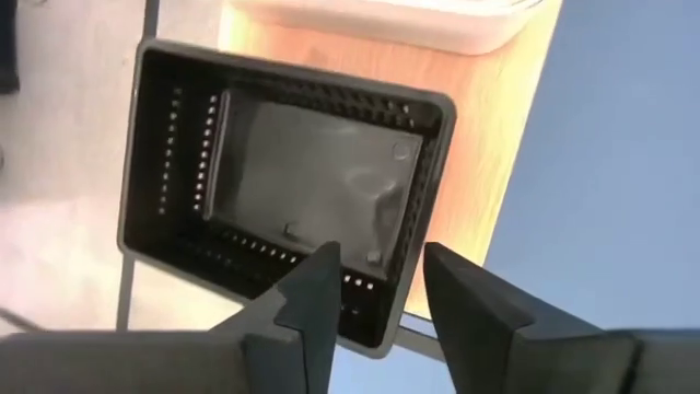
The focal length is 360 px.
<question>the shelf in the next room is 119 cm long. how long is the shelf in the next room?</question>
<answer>the shelf in the next room is 119 cm long.</answer>
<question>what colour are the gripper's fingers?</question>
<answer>dark grey or black</answer>
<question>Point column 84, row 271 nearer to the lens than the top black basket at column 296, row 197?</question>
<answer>No</answer>
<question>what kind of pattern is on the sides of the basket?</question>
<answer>rows of small holes</answer>
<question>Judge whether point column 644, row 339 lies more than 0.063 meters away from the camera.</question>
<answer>No</answer>
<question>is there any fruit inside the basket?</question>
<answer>no, it's empty</answer>
